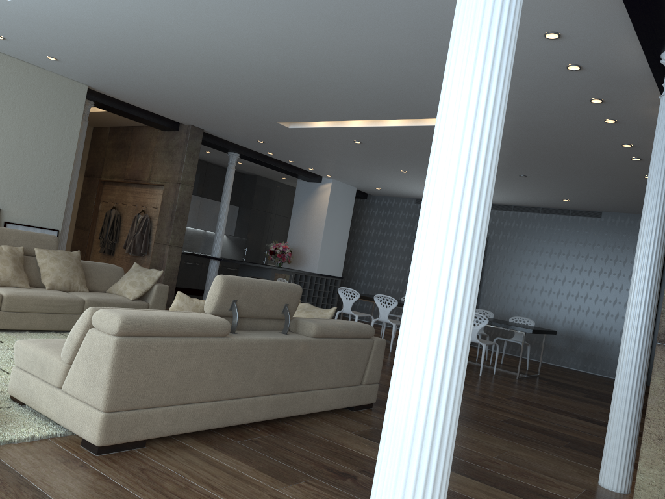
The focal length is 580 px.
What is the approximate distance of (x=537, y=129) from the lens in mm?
6385

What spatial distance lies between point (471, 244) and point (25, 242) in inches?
229

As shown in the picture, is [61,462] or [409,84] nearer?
[61,462]

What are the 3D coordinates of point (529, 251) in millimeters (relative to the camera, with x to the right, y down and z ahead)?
(3931, 45, 11487)

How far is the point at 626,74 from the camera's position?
4.54 meters

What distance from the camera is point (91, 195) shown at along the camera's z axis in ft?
35.3

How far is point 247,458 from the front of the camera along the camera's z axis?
10.3 feet

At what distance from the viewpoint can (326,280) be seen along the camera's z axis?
12864mm

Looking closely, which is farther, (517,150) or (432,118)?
(517,150)

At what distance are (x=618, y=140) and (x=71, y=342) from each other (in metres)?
5.77

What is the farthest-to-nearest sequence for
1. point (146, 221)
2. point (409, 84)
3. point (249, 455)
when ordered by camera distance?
1. point (146, 221)
2. point (409, 84)
3. point (249, 455)

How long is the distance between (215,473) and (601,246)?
9711mm

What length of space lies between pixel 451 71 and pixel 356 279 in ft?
41.0

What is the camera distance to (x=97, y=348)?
2.90m

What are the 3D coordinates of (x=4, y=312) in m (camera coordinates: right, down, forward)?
(-2.98, 0.57, 5.23)

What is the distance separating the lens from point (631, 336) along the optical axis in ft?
12.2

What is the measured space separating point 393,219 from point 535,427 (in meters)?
8.63

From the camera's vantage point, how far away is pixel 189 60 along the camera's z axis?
6.04 meters

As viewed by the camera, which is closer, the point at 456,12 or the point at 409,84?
the point at 456,12

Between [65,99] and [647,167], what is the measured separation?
7561mm

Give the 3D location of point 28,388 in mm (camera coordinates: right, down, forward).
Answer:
(-1709, 780, 3241)

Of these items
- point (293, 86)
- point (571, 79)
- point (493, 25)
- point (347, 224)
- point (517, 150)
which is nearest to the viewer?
point (493, 25)

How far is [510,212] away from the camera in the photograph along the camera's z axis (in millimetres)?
11825
